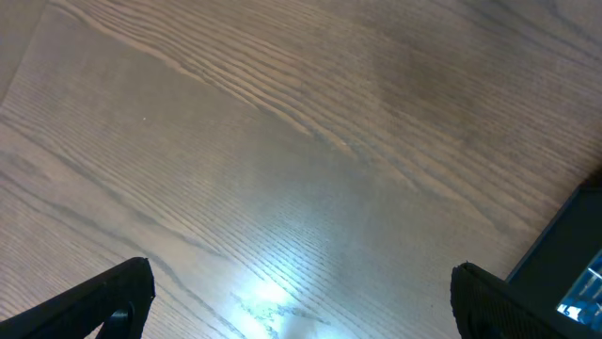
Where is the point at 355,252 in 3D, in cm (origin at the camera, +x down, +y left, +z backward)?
(9.5, -5.9, -35.0)

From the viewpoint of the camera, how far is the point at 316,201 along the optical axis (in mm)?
361

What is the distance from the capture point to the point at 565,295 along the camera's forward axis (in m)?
0.24

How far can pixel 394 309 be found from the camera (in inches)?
13.36

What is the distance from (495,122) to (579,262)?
15.0 centimetres

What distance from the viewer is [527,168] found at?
0.32m

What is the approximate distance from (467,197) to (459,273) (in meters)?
0.27

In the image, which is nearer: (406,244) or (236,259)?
(406,244)

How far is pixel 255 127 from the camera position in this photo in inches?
14.94

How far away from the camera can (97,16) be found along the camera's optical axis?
432 mm

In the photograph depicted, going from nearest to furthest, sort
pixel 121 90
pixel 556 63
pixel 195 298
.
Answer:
pixel 556 63
pixel 195 298
pixel 121 90

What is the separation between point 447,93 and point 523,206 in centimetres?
14.4

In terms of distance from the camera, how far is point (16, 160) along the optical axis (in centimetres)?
45.1

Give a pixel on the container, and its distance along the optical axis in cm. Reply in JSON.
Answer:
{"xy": [576, 268], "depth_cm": 24.6}

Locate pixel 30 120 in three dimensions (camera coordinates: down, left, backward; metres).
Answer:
(-0.074, 0.406, -0.449)

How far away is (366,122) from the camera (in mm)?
353

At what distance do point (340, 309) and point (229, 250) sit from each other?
151 mm

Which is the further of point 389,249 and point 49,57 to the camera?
point 49,57
